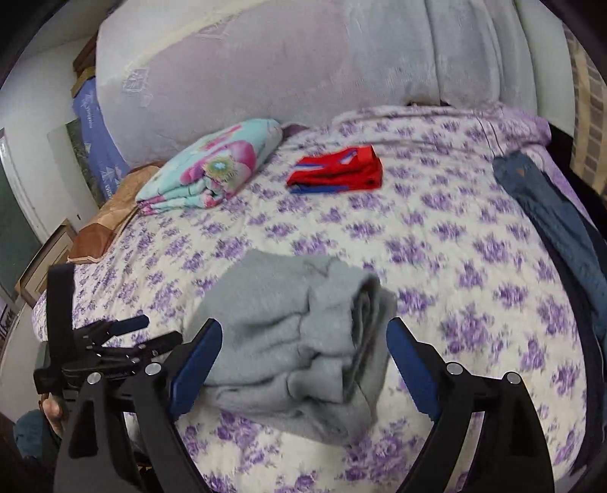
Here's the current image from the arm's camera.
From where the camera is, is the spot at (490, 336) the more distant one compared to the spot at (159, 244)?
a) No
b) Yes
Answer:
a)
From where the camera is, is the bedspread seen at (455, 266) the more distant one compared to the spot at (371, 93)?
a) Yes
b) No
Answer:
b)
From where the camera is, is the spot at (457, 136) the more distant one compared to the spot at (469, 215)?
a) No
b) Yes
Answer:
b)
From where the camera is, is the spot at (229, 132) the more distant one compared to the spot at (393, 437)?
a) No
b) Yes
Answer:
b)
